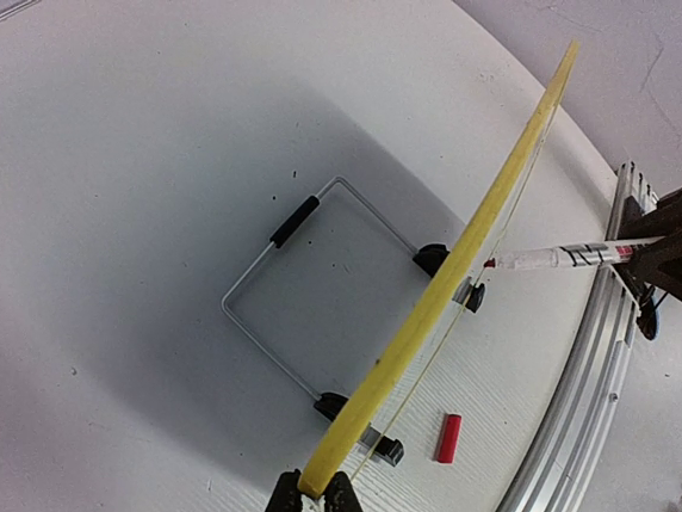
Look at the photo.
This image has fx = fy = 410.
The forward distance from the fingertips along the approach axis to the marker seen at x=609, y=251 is 79 millimetres.
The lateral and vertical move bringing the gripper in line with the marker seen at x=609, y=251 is 131 millimetres to the right and 34 millimetres up.
